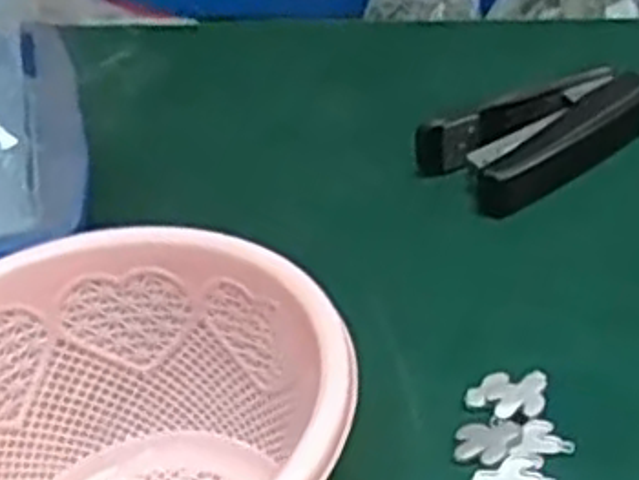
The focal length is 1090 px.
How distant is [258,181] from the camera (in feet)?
1.798

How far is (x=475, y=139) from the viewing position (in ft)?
1.707

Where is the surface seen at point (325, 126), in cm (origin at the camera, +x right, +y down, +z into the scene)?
(0.4, -6.0, 58.2)

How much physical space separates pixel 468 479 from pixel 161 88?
326 millimetres

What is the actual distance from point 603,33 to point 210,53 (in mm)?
231

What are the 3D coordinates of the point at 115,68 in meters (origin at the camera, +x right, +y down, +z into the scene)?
(-0.114, -0.097, 0.644)

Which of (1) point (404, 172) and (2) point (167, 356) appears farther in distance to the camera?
(1) point (404, 172)

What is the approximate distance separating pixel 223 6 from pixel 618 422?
68.72 inches

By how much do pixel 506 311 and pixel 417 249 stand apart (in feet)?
0.206

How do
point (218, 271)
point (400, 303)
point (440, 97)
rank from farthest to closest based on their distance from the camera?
point (440, 97)
point (400, 303)
point (218, 271)

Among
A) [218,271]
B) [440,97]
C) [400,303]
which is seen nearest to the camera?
[218,271]

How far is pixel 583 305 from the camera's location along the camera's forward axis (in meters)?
0.455

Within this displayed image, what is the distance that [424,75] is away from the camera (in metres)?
0.602

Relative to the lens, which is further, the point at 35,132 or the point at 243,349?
the point at 35,132

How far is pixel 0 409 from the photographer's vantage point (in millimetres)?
388

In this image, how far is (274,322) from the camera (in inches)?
14.14

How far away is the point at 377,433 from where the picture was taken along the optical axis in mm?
410

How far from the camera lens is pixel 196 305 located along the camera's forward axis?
0.386 metres

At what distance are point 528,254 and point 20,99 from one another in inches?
9.42

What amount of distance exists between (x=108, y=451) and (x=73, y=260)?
79mm

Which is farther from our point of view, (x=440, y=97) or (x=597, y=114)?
(x=440, y=97)

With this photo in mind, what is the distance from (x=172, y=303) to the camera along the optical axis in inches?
15.29

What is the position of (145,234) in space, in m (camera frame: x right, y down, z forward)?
(-0.057, -0.002, 0.375)
